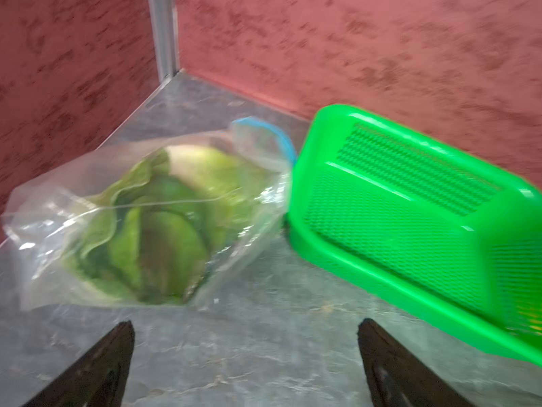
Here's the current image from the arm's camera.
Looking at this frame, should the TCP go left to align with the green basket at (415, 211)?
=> no
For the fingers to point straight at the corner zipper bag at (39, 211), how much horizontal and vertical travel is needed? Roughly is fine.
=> Go 107 millimeters left and 30 millimeters up.
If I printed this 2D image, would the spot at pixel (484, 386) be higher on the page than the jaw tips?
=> No.
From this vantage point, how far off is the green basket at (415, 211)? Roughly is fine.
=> 402 millimeters or so.
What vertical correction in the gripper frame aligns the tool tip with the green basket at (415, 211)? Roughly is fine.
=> For the arm to point straight at the green basket at (415, 211), its up/down shift in gripper coordinates is 108 millimeters down.
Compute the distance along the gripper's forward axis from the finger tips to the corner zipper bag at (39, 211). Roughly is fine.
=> The corner zipper bag at (39, 211) is 41 millimeters ahead.
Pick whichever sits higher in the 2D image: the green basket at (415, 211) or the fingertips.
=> The green basket at (415, 211) is higher in the 2D image.
